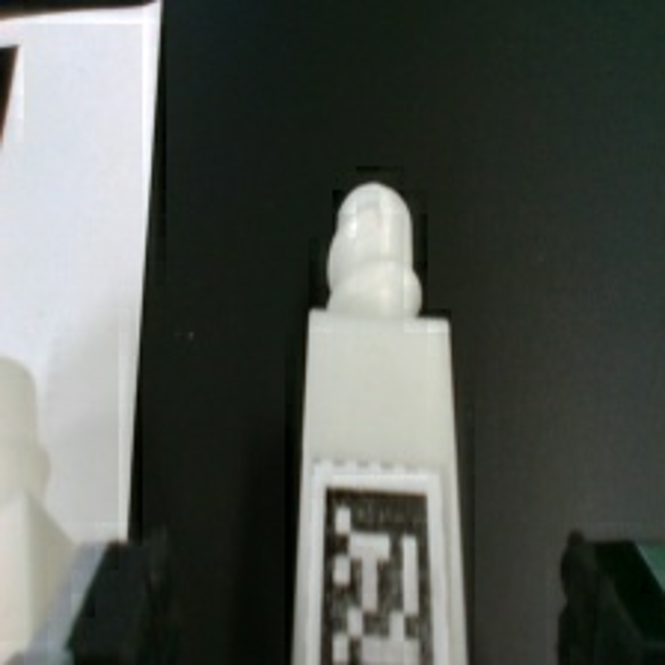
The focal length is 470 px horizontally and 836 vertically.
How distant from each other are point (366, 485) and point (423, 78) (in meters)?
0.105

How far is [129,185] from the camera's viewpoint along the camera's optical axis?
0.489ft

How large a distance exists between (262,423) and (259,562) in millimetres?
21

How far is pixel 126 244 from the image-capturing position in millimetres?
142

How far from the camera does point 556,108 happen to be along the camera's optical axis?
16.2 cm

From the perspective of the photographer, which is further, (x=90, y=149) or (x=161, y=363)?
(x=90, y=149)

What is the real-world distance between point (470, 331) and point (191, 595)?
0.277 ft

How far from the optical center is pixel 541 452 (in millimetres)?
124

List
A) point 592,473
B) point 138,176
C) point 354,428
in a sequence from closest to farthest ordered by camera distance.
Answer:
point 354,428
point 592,473
point 138,176

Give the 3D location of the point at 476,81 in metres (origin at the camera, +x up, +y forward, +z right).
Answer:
(0.049, 0.166, 0.049)

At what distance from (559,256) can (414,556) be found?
8.8 cm

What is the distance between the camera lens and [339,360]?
95 mm

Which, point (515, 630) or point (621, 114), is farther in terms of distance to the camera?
point (621, 114)

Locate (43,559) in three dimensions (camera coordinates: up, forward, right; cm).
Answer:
(-2.5, 8.9, -5.6)

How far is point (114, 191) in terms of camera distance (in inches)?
5.83

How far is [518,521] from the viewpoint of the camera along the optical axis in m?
0.119

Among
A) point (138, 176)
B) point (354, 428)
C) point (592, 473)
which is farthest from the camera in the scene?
point (138, 176)

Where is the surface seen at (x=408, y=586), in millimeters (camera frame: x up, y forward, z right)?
(-26, 82, 12)

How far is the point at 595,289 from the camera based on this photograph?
5.51 inches

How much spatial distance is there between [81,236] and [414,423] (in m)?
0.109

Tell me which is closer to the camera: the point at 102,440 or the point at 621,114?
the point at 102,440

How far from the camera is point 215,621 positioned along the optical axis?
0.361ft
